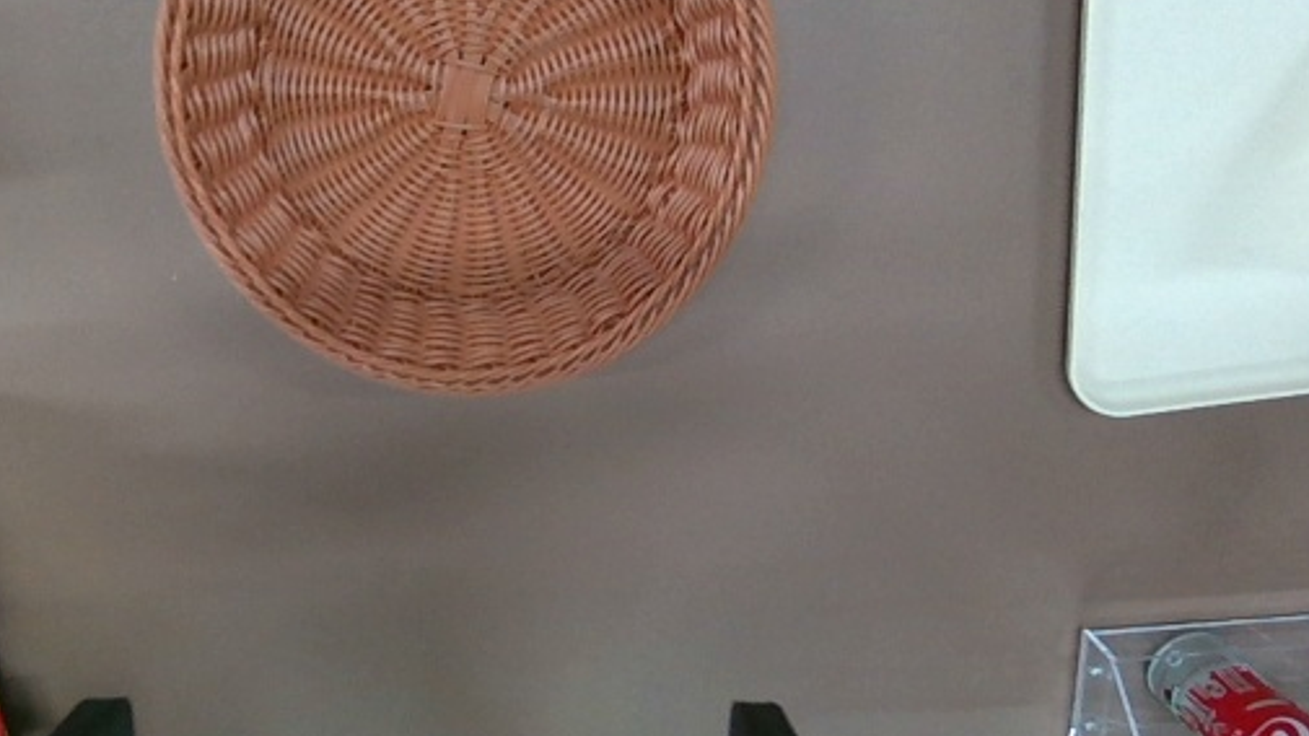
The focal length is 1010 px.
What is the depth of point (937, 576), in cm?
61.8
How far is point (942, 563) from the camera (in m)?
0.615
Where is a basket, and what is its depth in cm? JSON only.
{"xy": [465, 32], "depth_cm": 50.2}
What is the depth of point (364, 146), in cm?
52.8
